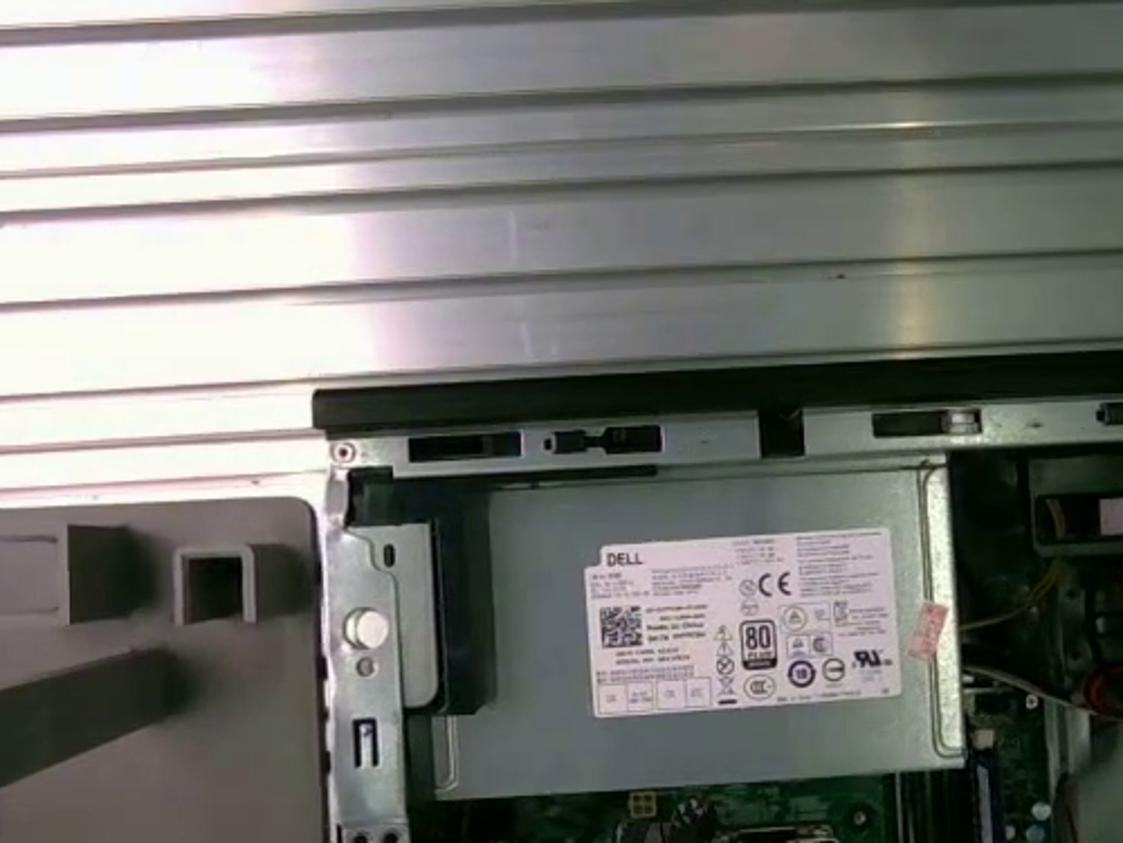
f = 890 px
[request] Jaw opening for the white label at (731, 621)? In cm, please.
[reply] Around 4.2 centimeters across.
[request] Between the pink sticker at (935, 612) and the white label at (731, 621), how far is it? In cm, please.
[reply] Around 5.2 centimeters, point to point.
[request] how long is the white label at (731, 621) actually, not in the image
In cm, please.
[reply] 7.6 centimeters.
